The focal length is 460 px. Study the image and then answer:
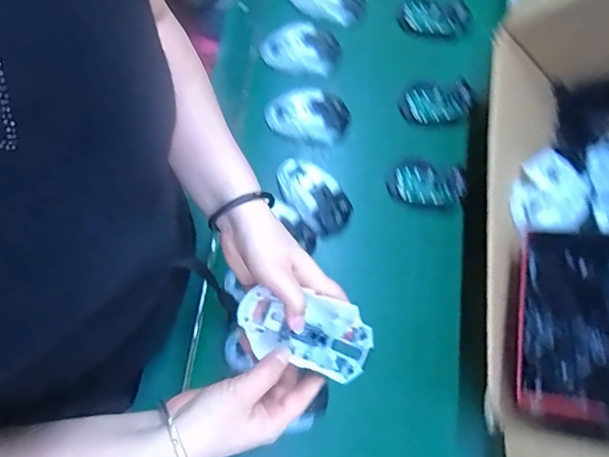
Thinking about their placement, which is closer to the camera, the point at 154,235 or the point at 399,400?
the point at 154,235

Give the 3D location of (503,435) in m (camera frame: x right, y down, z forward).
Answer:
(0.197, 0.205, 0.458)

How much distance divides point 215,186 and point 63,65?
0.15 meters

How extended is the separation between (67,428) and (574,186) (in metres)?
0.58

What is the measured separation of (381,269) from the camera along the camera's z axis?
61.7 centimetres

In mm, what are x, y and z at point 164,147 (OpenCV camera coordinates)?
(-91, -53, 301)

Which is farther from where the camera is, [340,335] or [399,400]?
[399,400]

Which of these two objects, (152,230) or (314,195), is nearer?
(152,230)

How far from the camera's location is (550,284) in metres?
0.51

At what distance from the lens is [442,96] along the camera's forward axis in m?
0.71

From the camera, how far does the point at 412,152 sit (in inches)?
26.66

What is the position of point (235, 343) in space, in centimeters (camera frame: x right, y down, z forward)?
(-8.3, 13.9, 55.9)

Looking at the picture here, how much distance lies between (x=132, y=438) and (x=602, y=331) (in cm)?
45.8

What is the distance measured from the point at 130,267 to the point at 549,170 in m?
0.52

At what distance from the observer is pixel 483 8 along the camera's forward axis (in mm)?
761

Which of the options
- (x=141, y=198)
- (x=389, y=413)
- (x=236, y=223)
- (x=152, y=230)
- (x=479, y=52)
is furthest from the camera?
(x=479, y=52)

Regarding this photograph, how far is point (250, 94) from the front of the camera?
2.271 ft

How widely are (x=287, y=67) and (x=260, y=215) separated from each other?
37.6 cm

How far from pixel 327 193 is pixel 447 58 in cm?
39.3

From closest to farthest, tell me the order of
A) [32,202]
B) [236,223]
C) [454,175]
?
1. [32,202]
2. [236,223]
3. [454,175]

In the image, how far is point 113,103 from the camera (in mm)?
280

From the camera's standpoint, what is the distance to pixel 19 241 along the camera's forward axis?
0.915ft

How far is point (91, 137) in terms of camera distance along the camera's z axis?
0.916 ft
